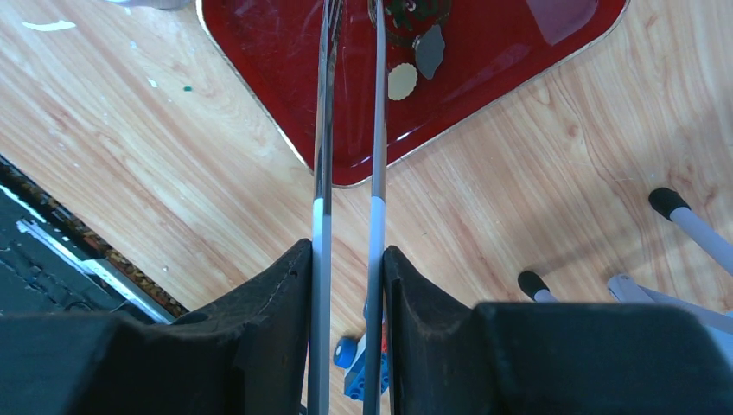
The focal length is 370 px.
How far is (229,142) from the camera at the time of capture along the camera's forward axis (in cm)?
28.6

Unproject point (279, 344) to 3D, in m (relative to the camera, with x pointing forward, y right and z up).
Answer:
(0.096, -0.022, -0.036)

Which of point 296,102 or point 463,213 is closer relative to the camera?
point 296,102

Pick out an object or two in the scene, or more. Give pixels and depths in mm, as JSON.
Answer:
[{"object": "dark red tray", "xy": [501, 52], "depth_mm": 258}]

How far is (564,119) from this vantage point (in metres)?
0.281

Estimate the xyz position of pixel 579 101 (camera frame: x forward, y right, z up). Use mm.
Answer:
(275, 162, 77)

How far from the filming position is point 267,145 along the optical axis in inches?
11.32

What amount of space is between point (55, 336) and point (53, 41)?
0.316m

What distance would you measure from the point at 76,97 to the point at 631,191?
442 mm

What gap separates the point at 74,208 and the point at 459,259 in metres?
0.333

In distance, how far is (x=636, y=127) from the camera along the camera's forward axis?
284 millimetres

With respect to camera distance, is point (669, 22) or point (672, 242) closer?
point (669, 22)

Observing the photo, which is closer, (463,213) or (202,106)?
(202,106)

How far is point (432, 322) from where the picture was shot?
7.0 centimetres

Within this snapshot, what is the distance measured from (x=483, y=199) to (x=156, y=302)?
0.326 metres

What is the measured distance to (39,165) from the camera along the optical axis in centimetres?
29.2

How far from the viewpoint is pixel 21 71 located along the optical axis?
26.3 cm

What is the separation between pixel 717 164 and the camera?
297 millimetres
